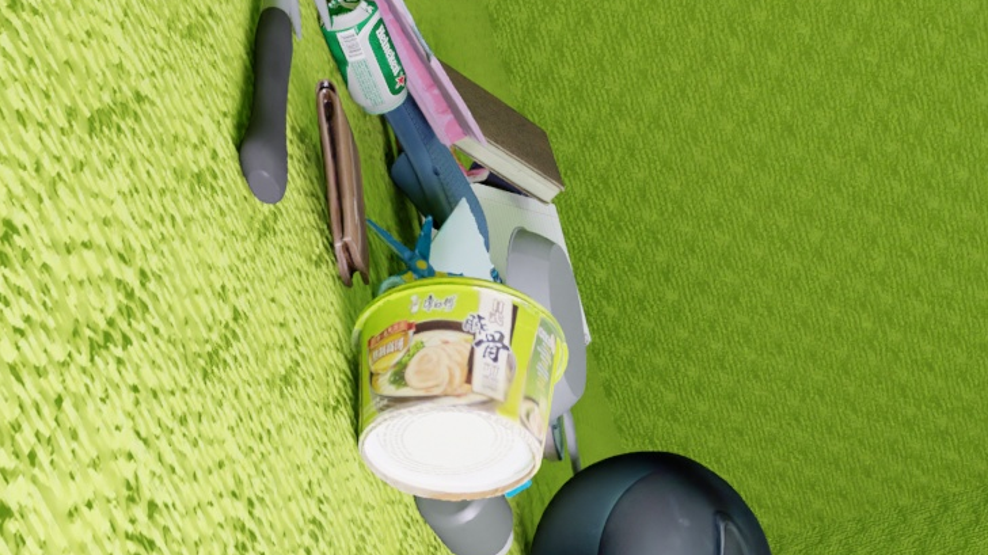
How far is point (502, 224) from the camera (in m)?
1.346
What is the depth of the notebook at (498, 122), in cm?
143.7
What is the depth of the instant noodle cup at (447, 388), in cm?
82.0
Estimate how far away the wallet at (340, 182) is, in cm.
86.4
